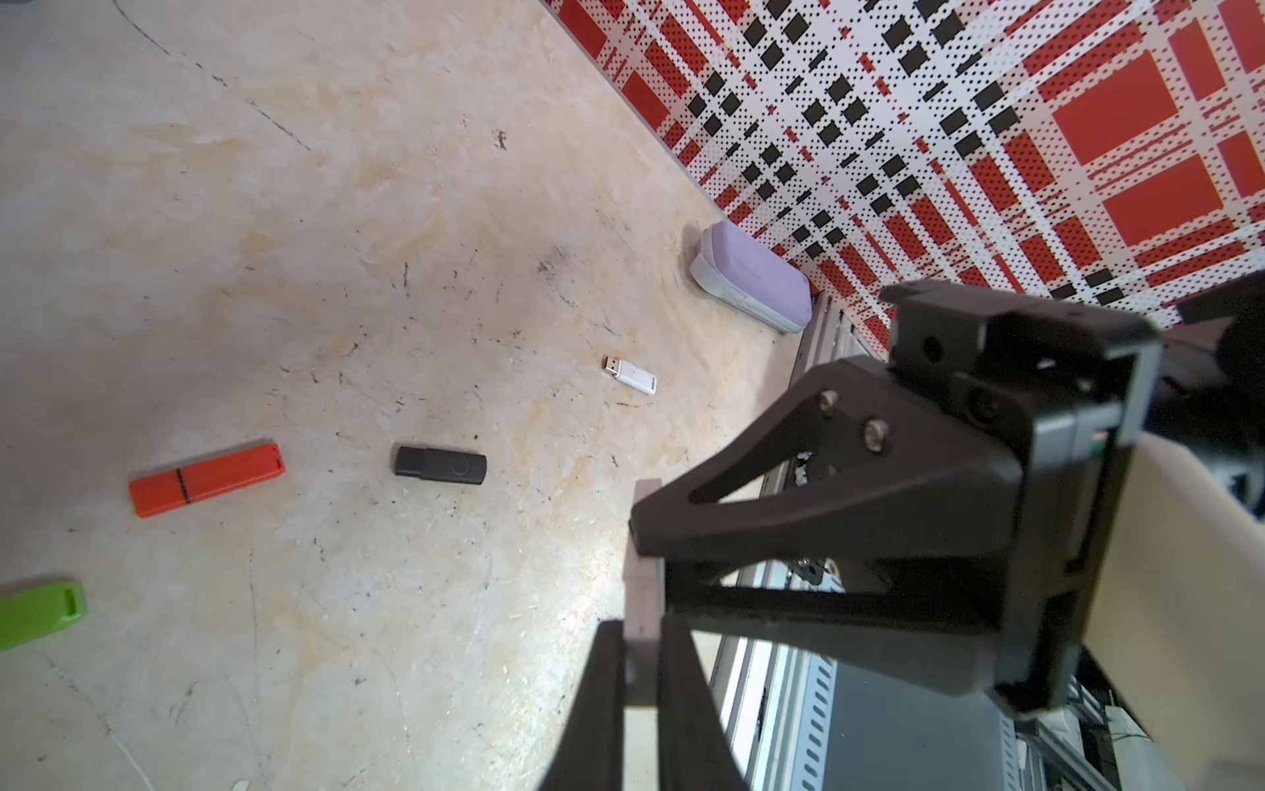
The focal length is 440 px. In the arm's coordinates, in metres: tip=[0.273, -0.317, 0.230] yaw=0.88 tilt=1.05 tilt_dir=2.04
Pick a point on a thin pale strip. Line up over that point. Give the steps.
Thin pale strip: pixel (644, 601)
Where the gripper would land: (425, 630)
Offset right in the picture ≈ -0.001 m
Offset up in the picture ≈ 0.007 m
Picture right, in the arm's axes = (cos(yaw), sin(yaw)) = (cos(0.88), sin(0.88)) = (0.637, 0.771)
Picture up, in the arm's axes = (-sin(yaw), cos(yaw)) = (-0.771, 0.637)
Move = offset right × picture right + offset up × picture up = -0.001 × (0.637, 0.771) + 0.007 × (-0.771, 0.637) = (-0.006, 0.004) m
Goal = tip + move = (0.273, -0.317) + (-0.006, 0.004) = (0.267, -0.313) m
Distance to move = √((-0.006)² + 0.004²) = 0.007 m
Lined up before moving (within 0.02 m)? 0.007 < 0.02, so yes
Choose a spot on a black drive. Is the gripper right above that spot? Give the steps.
Black drive: pixel (443, 466)
Where the gripper would land: (425, 630)
Offset right in the picture ≈ -0.009 m (measured parallel to the ground, though from here the point appears right of the landing spot)
Offset up in the picture ≈ 0.087 m
Picture right, in the arm's axes = (cos(yaw), sin(yaw)) = (cos(0.88), sin(0.88)) = (0.637, 0.771)
Picture up, in the arm's axes = (-sin(yaw), cos(yaw)) = (-0.771, 0.637)
Move = offset right × picture right + offset up × picture up = -0.009 × (0.637, 0.771) + 0.087 × (-0.771, 0.637) = (-0.073, 0.048) m
Goal = tip + move = (0.273, -0.317) + (-0.073, 0.048) = (0.200, -0.269) m
Distance to move = √((-0.073)² + 0.048²) = 0.087 m
Lined up (within 0.02 m)? 0.087 ≥ 0.02, so no
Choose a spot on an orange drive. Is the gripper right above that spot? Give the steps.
Orange drive: pixel (205, 479)
Where the gripper would land: (425, 630)
Offset right in the picture ≈ -0.117 m
Offset up in the picture ≈ 0.064 m
Picture right, in the arm's axes = (cos(yaw), sin(yaw)) = (cos(0.88), sin(0.88)) = (0.637, 0.771)
Picture up, in the arm's axes = (-sin(yaw), cos(yaw)) = (-0.771, 0.637)
Move = offset right × picture right + offset up × picture up = -0.117 × (0.637, 0.771) + 0.064 × (-0.771, 0.637) = (-0.124, -0.049) m
Goal = tip + move = (0.273, -0.317) + (-0.124, -0.049) = (0.149, -0.366) m
Distance to move = √((-0.124)² + (-0.049)²) = 0.133 m
Lined up (within 0.02 m)? 0.133 ≥ 0.02, so no
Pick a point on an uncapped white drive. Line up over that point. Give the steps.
Uncapped white drive: pixel (630, 374)
Where the gripper would land: (425, 630)
Offset right in the picture ≈ 0.135 m
Offset up in the picture ≈ 0.193 m
Picture right, in the arm's axes = (cos(yaw), sin(yaw)) = (cos(0.88), sin(0.88)) = (0.637, 0.771)
Picture up, in the arm's axes = (-sin(yaw), cos(yaw)) = (-0.771, 0.637)
Move = offset right × picture right + offset up × picture up = 0.135 × (0.637, 0.771) + 0.193 × (-0.771, 0.637) = (-0.063, 0.227) m
Goal = tip + move = (0.273, -0.317) + (-0.063, 0.227) = (0.210, -0.090) m
Distance to move = √((-0.063)² + 0.227²) = 0.236 m
Lined up before moving (within 0.02 m)? 0.236 ≥ 0.02, so no
